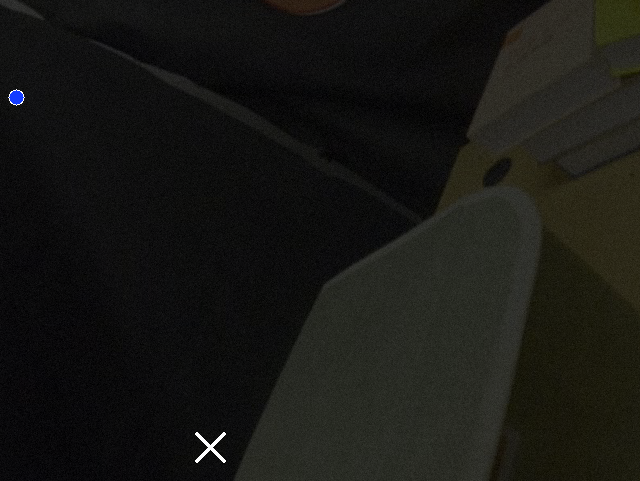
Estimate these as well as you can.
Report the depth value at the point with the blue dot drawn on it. 1.025 metres
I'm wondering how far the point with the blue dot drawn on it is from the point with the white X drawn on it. 0.984 metres
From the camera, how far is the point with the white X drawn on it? 0.988 metres
